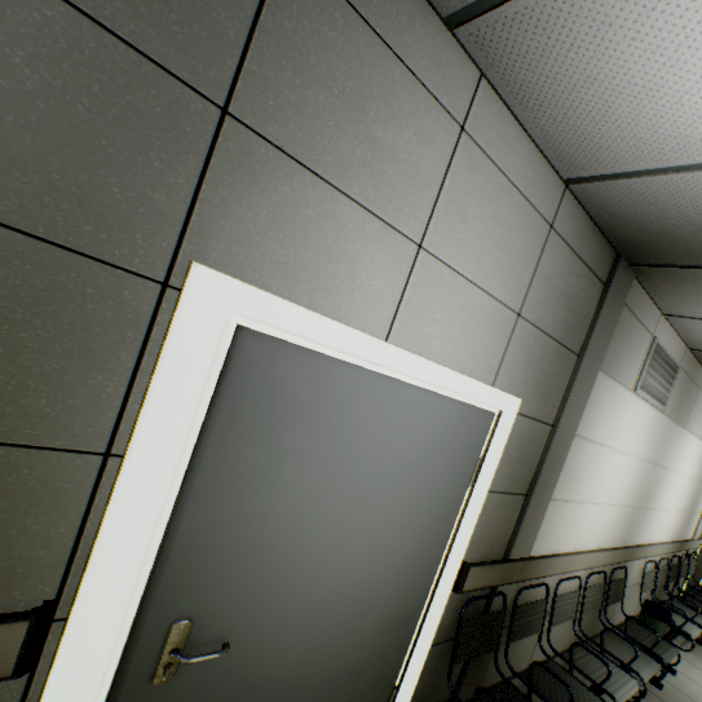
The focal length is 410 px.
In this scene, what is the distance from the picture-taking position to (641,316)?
3.10 meters

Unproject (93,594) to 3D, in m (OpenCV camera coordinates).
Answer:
(-0.72, 0.69, 1.17)

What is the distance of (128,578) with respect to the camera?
48.1 inches

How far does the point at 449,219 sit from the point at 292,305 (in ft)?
2.61

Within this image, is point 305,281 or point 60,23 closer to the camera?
point 60,23

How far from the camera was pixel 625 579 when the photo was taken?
4.21 m

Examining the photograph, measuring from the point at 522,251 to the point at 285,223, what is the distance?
4.24 ft

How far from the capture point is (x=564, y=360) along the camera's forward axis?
2.53 m

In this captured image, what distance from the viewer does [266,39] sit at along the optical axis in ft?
3.90

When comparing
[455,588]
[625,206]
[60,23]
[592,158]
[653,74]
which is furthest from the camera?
[455,588]

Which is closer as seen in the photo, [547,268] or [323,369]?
[323,369]

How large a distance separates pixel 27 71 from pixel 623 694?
445 centimetres

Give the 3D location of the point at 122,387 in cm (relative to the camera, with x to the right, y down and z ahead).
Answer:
(-61, 10, 114)

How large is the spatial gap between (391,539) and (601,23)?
6.74 ft

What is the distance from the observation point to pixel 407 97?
1.49 metres

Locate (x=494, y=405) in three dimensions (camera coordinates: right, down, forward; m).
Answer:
(0.77, 0.29, 2.14)

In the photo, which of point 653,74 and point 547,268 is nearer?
point 653,74

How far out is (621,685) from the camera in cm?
283

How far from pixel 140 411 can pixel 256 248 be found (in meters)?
0.57

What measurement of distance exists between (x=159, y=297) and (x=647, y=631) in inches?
213

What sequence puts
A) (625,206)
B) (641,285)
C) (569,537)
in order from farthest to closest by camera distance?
(569,537), (641,285), (625,206)

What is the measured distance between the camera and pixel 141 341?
1.15 m

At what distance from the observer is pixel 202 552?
1.35 metres
